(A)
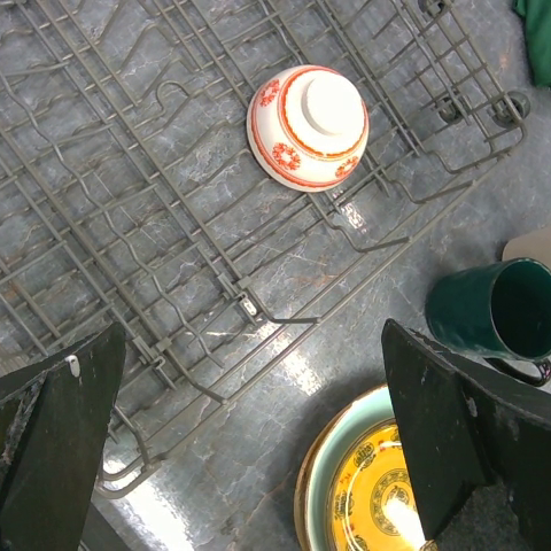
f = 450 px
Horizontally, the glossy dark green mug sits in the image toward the right.
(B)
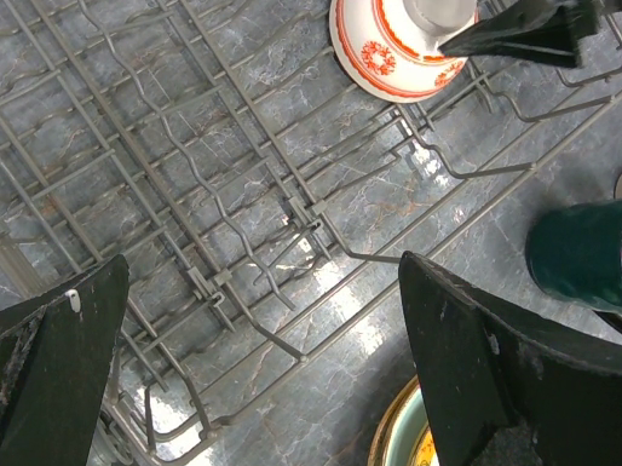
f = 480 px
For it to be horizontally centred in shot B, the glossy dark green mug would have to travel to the left.
